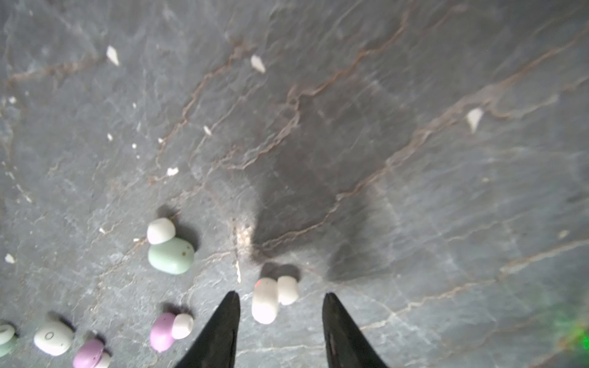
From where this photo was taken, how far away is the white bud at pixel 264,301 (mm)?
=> 101mm.
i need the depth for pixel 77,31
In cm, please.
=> 8.1cm.
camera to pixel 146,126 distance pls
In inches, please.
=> 3.6in.
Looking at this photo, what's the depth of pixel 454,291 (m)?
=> 0.099m.
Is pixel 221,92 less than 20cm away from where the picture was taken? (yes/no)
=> Yes.
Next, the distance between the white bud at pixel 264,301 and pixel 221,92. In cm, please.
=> 9.1cm.
